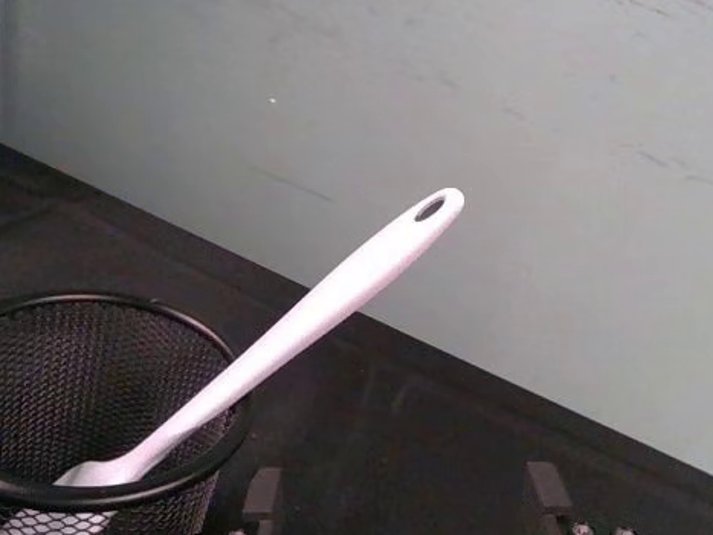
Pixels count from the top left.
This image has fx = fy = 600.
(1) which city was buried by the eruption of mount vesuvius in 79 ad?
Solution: pompeii (herculaneum was buried too)
(2) Is the surface at <159, 179> nearer than 40 centimeters to the camera or not? Yes or no?
Solution: No.
(3) Would the surface at <359, 297> be more than 30 centimeters from the camera in this shot? Yes or no?
Solution: No.
(4) I need to know which is nearer the camera, the surface at <437, 315> or the surface at <67, 451>.
Solution: The surface at <67, 451>.
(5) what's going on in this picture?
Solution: a white utensil with a hole at the end of its handle leans in a round black mesh holder, with a dark surface and a plain grey-green area behind it and two dark gripper tips at the bottom edge.
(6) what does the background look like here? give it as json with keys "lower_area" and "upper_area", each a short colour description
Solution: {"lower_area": "black or very dark", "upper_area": "pale grey-green"}
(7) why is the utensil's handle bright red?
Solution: it isn't red, the handle is white.
(8) Give the depth of the spoon at pixel <335, 295> relative to the camera. Measure in centimetres.
Solution: 17.9 centimeters.
